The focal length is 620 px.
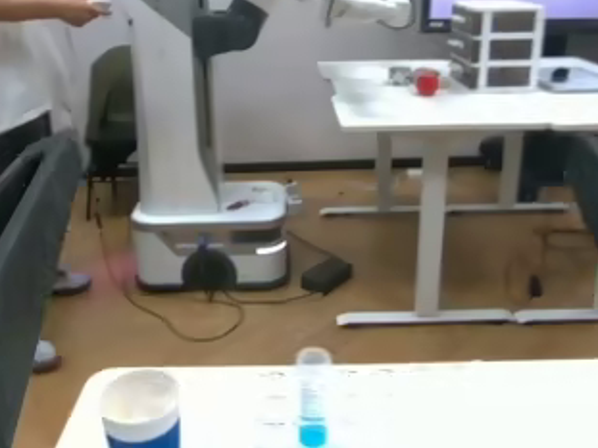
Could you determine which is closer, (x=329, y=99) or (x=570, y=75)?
(x=570, y=75)

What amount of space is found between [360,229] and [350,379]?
212.4 centimetres

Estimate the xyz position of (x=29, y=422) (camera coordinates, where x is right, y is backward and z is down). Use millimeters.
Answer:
(-733, -1700, 537)

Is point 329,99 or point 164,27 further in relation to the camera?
point 329,99

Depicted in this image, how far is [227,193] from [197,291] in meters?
0.40

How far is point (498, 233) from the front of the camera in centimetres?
277.6

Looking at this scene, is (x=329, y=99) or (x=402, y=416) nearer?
(x=402, y=416)

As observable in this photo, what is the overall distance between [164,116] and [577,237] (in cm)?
184.1

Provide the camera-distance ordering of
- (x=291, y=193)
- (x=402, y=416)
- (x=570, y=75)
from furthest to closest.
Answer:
(x=291, y=193), (x=570, y=75), (x=402, y=416)

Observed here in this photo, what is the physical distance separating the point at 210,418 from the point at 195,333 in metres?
1.45

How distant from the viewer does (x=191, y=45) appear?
2.03m

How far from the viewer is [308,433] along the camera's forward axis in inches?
23.06

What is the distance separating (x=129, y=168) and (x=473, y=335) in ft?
6.93

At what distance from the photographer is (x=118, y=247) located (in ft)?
8.82

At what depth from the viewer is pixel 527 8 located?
2.04 metres

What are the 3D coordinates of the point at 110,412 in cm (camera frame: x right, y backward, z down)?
(-16.7, -55.6, 16.6)

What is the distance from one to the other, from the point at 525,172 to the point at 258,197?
1.47 meters

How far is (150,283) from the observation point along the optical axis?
2.34 m

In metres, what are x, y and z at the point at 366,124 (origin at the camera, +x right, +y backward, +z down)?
(0.192, -1.770, -0.287)

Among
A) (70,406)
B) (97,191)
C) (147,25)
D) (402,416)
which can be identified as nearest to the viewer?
(402,416)

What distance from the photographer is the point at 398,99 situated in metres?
2.05

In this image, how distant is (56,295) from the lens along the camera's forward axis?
7.627 ft

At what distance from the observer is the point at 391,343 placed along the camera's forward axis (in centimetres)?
203.5
